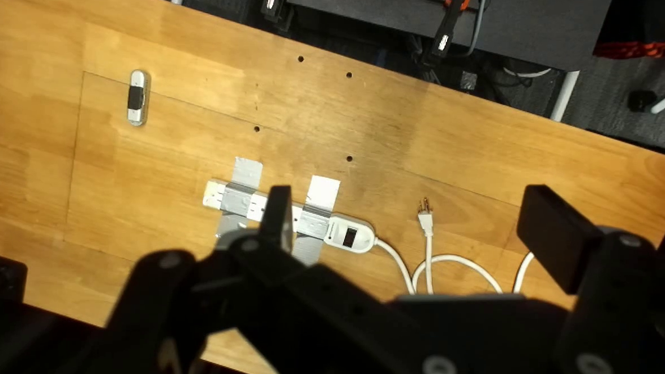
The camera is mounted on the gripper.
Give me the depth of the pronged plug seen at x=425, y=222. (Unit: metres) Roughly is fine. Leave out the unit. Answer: 0.67
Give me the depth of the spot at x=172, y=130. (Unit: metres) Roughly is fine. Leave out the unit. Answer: 0.71
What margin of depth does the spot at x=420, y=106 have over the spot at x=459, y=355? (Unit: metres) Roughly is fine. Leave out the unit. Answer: 0.58
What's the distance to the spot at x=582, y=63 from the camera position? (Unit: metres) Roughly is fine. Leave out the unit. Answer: 0.55
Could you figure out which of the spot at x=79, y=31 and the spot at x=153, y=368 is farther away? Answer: spot at x=79, y=31
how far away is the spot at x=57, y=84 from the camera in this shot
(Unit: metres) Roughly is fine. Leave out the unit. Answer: 0.71
